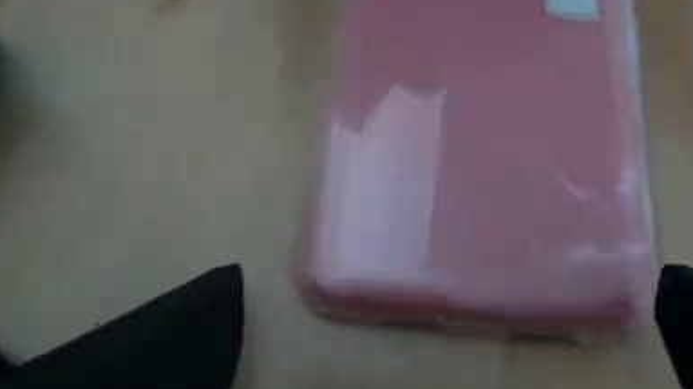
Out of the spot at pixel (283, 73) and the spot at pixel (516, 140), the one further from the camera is the spot at pixel (283, 73).
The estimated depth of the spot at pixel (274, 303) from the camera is 12.2 centimeters.
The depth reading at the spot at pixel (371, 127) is 12.1 centimeters.
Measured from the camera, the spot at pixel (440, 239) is 11.3 centimeters away.
